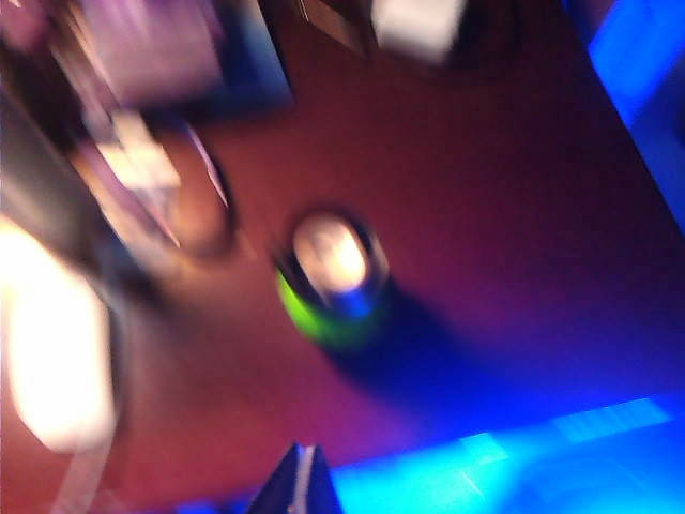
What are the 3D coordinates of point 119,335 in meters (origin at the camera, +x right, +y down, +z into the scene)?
(-0.184, 0.061, 0.387)

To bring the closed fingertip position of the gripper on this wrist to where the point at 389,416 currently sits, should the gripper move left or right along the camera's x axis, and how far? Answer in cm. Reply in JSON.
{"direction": "right", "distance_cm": 3.7}

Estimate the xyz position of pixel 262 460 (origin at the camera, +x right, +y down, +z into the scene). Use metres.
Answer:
(-0.064, 0.146, 0.352)

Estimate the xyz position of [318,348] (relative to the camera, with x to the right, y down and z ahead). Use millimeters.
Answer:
(-26, 72, 385)

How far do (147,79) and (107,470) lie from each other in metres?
0.321

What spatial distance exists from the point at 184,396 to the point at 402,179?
0.859 ft

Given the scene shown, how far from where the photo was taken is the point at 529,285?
0.410m

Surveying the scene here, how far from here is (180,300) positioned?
1.311ft

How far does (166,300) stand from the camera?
1.310 ft

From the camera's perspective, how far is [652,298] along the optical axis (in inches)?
16.03

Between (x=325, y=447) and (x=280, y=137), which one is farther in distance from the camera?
(x=280, y=137)

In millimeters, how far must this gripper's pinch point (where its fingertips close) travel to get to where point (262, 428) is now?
286

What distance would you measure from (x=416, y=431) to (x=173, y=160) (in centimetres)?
31.9

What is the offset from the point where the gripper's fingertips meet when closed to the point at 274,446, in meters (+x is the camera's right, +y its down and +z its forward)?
(-0.047, 0.099, 0.262)

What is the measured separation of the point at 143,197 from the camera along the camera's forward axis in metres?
0.430

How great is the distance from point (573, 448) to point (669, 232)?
206 millimetres

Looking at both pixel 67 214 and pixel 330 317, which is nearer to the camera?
pixel 330 317

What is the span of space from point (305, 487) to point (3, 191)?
1.171 feet

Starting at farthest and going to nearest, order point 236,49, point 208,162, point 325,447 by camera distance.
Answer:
point 236,49 > point 208,162 > point 325,447

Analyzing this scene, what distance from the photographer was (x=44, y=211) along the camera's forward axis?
374mm

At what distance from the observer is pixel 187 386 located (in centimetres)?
37.3

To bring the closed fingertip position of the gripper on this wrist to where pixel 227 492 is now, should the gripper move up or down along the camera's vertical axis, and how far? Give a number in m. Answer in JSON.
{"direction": "down", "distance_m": 0.127}

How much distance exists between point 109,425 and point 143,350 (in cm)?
5.8

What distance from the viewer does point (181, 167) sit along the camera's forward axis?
0.450m

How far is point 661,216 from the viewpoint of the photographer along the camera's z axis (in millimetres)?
438

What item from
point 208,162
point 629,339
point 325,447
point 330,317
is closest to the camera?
point 330,317

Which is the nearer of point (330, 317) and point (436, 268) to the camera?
point (330, 317)
